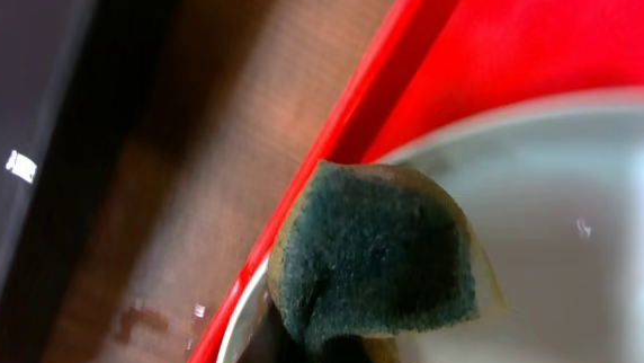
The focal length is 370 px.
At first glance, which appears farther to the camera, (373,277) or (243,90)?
(243,90)

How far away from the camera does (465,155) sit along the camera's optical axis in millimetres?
95

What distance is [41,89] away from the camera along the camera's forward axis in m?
0.105

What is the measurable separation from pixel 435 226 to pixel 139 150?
0.288 ft

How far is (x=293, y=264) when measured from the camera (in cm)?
7.1

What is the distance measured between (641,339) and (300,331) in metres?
0.105

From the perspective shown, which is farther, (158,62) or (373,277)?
(158,62)

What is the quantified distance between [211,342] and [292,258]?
60 millimetres

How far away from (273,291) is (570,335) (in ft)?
0.301

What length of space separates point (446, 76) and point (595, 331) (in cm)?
8.5

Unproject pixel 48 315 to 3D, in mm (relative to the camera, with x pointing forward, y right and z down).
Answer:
(124, -96, 47)

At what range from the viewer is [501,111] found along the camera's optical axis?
0.100m

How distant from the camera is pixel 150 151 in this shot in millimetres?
109

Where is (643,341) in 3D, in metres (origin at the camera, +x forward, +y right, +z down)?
(0.107, 0.093, 0.046)

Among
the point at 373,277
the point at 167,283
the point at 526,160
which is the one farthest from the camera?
the point at 167,283

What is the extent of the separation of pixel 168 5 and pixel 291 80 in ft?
0.128

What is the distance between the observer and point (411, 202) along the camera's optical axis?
0.249ft

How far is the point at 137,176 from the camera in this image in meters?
0.111

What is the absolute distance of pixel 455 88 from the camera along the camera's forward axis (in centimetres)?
9.9

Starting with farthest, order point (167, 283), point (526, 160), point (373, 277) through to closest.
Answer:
point (167, 283) > point (526, 160) > point (373, 277)

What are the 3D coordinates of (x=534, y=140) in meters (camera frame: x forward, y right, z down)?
(0.094, 0.054, -0.010)

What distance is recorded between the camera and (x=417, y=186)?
7.9cm

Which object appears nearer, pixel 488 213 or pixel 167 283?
pixel 488 213
